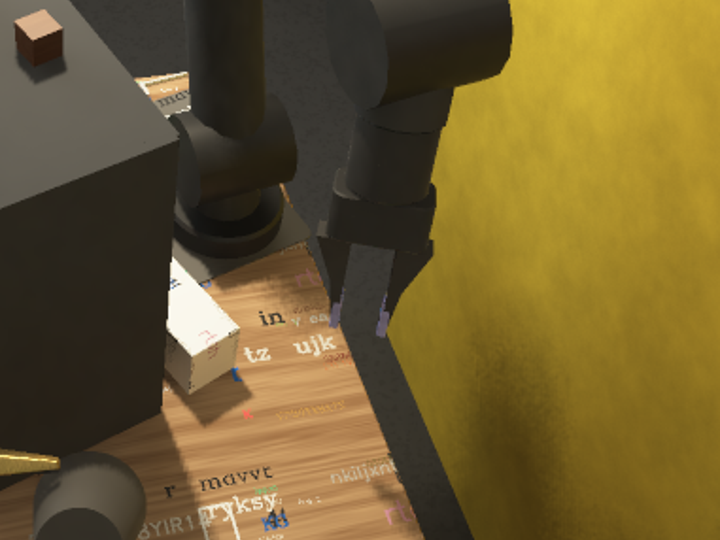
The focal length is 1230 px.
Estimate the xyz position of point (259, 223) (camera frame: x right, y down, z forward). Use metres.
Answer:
(-0.109, -0.050, 1.330)

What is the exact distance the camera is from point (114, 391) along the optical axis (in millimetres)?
1117

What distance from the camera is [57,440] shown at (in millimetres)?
1117

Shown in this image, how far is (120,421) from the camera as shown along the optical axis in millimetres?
1163

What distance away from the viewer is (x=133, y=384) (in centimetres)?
112.8

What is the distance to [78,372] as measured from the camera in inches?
41.59

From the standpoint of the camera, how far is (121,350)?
1074 mm

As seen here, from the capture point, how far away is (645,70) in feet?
4.147

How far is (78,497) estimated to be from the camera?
2.763ft

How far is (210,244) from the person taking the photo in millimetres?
1313
